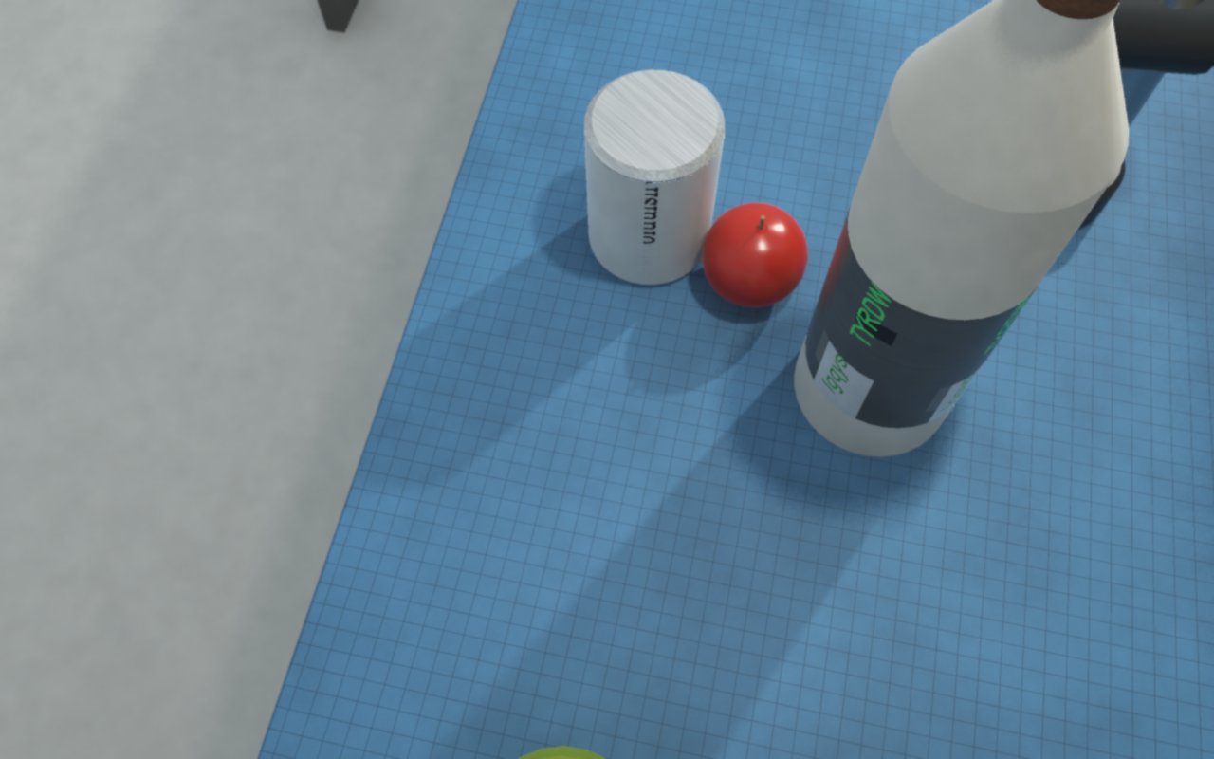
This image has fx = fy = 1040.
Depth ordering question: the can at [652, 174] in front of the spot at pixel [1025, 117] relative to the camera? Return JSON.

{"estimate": false}

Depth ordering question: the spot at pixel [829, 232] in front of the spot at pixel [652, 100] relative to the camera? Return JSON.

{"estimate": false}

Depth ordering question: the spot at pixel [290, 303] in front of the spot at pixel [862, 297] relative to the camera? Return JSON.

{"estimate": false}

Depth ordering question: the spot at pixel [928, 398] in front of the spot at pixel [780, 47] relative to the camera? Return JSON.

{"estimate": true}

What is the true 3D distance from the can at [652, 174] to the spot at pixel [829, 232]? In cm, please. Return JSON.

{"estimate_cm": 16.1}

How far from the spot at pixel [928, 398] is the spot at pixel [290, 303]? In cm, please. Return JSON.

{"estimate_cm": 139.5}

